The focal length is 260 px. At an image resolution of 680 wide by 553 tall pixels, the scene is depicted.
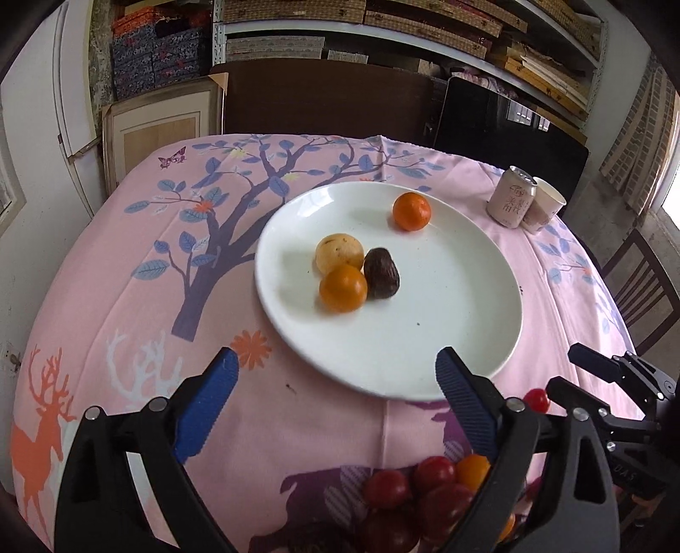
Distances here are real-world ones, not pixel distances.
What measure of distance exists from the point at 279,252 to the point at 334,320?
0.078 metres

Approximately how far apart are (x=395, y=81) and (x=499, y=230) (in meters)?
0.824

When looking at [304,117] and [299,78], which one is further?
[304,117]

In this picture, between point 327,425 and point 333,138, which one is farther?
point 333,138

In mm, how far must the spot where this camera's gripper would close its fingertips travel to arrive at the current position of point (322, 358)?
40

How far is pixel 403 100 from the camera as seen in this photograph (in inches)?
32.97

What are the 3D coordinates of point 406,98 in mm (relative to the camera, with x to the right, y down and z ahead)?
(278, -725, 830)

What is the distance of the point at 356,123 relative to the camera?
0.911 meters

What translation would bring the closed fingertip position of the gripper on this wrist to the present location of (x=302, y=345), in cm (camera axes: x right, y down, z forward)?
(-2.1, 0.7, 3.4)

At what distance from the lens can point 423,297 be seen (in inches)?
9.22

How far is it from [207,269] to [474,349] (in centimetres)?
25.5

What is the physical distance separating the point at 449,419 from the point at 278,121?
3.534 ft

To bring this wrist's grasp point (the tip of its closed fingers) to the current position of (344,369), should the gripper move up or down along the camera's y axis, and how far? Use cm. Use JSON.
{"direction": "down", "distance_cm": 2.6}

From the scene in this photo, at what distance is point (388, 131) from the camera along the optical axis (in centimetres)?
93.6

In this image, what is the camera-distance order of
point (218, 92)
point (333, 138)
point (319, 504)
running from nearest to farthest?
1. point (319, 504)
2. point (333, 138)
3. point (218, 92)

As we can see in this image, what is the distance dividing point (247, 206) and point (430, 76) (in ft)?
3.320

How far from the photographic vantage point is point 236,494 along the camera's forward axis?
0.119 meters

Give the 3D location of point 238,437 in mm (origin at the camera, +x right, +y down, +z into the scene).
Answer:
(-67, 107, 146)

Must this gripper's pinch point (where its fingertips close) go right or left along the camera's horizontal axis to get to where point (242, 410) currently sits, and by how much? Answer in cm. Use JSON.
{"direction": "left", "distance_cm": 6.5}

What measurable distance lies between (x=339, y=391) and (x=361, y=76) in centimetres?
105.0

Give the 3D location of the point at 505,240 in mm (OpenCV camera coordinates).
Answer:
(252, -59, 328)

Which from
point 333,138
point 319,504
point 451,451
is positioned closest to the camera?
point 319,504

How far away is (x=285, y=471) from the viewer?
137 millimetres

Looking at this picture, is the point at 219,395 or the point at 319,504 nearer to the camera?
the point at 219,395

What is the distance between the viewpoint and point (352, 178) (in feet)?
1.209

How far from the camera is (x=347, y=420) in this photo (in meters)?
0.164

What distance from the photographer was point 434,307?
22.9cm
